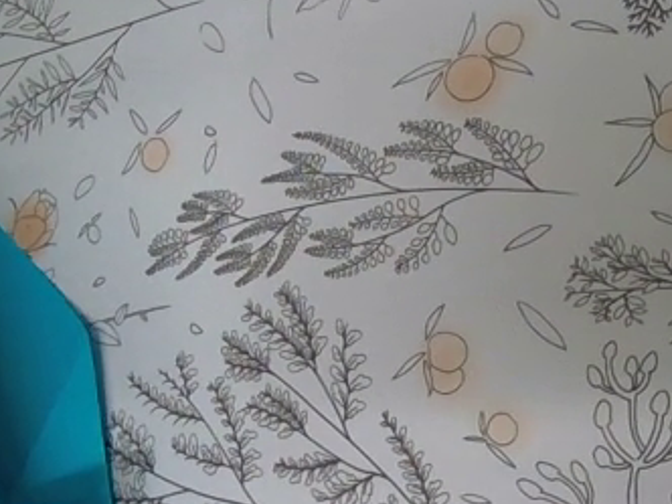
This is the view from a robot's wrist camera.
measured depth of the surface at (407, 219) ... 17.8 cm
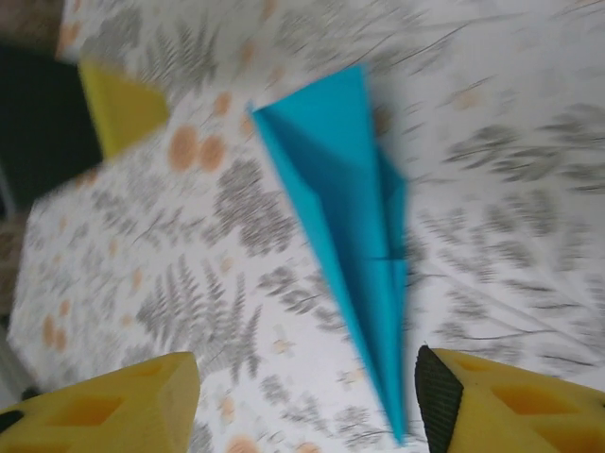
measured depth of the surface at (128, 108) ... 13.5 cm
